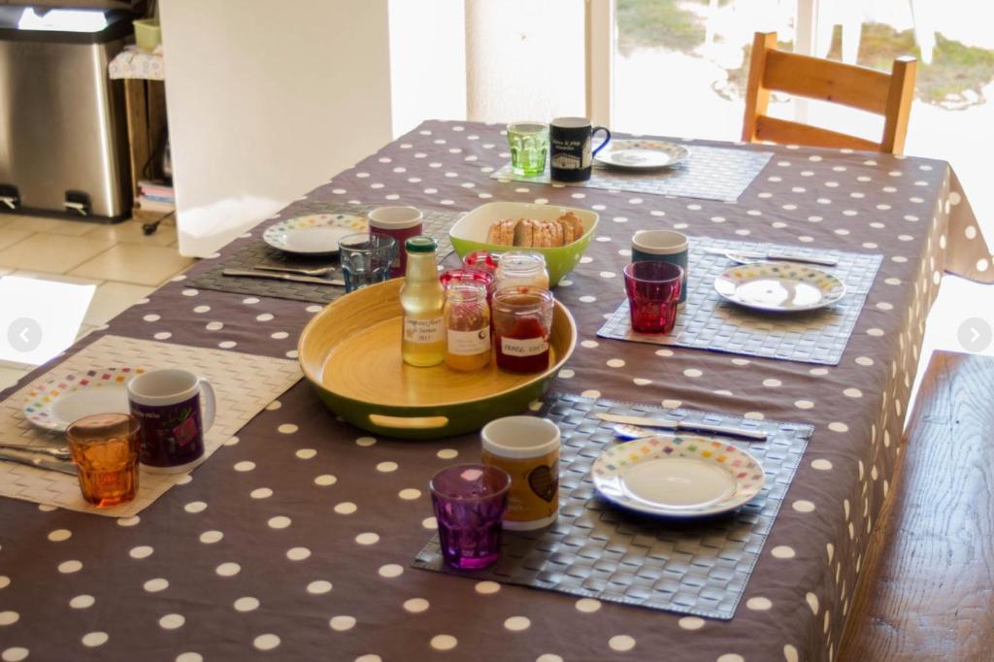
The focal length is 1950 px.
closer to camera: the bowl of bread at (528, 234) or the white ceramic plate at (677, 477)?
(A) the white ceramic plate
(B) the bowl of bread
A
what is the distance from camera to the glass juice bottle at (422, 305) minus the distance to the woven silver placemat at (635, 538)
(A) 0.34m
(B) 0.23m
A
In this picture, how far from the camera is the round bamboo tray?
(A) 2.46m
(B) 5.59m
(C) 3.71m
A
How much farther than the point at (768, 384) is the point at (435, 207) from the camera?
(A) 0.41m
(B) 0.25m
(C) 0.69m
C
